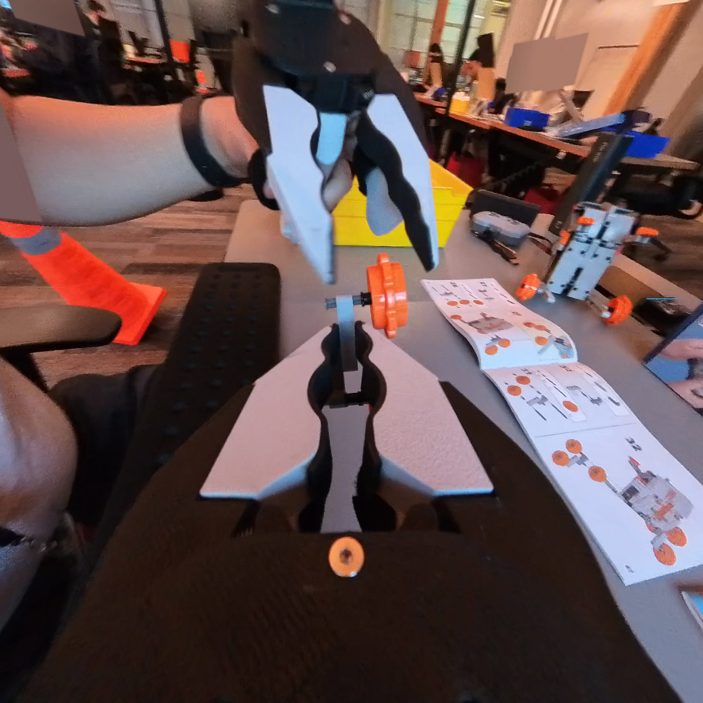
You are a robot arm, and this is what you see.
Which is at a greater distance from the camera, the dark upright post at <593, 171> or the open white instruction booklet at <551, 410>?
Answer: the dark upright post
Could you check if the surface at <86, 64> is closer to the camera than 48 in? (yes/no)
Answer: no
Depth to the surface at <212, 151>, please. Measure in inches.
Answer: 9.3 in
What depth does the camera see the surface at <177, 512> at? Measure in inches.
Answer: 2.4 in
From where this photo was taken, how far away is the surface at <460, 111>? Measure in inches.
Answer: 126.5 in
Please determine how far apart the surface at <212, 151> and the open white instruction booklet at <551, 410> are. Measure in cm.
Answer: 37.1 cm
